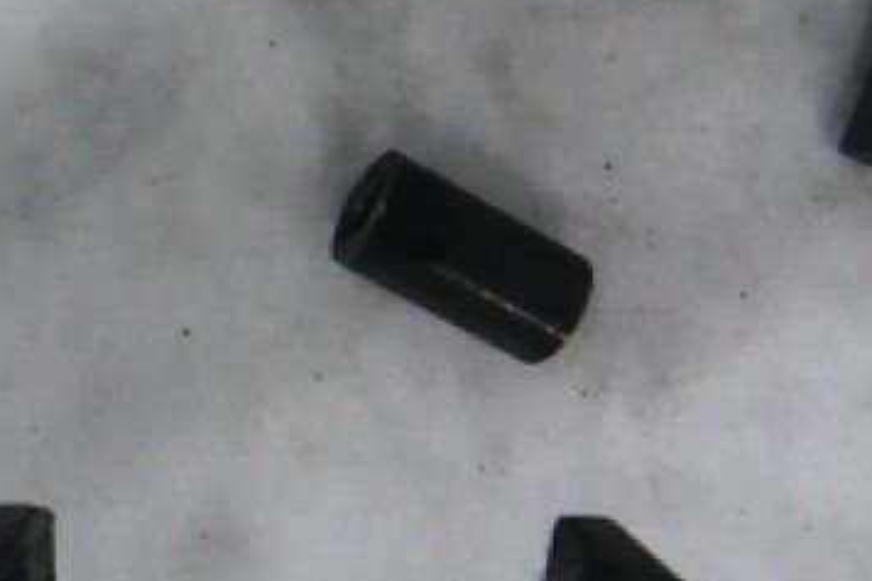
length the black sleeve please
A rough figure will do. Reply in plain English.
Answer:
Roughly 35 millimeters.
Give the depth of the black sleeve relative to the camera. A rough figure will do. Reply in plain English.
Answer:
I'd estimate 160 millimeters.
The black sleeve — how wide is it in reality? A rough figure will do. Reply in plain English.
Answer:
Just about 17 millimeters.
